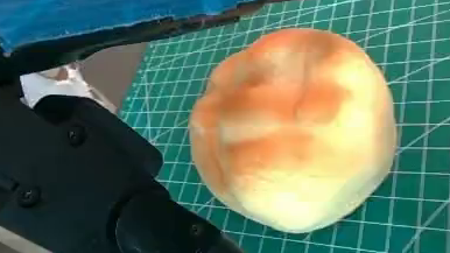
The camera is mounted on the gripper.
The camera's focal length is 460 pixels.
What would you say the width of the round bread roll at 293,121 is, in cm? 7.2
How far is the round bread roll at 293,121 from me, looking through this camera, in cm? 14.5
